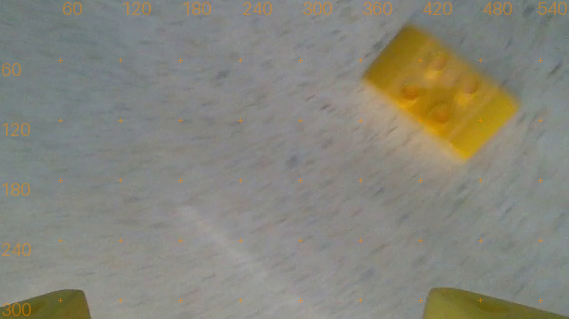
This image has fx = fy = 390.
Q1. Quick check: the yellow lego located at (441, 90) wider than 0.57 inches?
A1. yep

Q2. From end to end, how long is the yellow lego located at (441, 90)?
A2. approximately 2.4 inches

